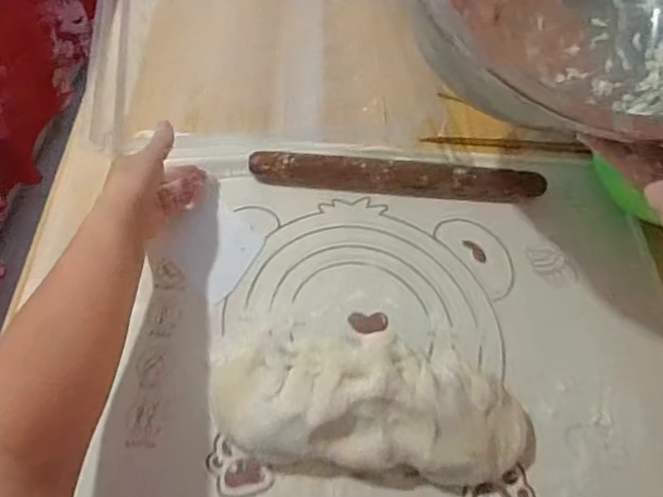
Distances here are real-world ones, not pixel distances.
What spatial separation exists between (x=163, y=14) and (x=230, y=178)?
29.1 cm

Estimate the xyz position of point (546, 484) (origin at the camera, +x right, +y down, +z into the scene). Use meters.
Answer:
(0.148, 0.166, 0.486)

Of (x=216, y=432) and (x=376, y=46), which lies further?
(x=376, y=46)

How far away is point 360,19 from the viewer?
2.422 ft

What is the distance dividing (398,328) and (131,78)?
1.341 ft

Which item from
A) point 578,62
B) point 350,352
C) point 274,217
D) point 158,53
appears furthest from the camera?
point 158,53

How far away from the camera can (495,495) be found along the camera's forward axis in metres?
0.478

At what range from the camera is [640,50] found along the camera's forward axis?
0.525 meters

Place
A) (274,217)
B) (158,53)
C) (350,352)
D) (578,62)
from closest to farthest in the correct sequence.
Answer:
(350,352) < (578,62) < (274,217) < (158,53)

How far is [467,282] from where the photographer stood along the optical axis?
56.3 centimetres

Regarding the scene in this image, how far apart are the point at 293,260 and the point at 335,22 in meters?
0.360

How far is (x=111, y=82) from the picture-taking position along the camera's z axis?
629mm

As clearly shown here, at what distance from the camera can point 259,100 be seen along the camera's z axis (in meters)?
0.658

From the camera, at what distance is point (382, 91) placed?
26.49 inches

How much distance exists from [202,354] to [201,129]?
0.851 ft

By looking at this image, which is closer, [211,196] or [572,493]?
[572,493]

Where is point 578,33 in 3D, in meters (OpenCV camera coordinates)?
(0.204, -0.185, 0.515)

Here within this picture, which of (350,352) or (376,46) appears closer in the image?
(350,352)

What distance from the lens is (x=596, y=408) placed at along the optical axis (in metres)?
0.520

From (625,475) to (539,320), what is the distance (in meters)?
0.121

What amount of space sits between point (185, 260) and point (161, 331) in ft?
0.238

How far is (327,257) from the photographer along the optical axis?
55.4 cm

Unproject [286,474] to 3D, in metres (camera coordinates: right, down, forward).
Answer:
(-0.039, 0.165, 0.460)
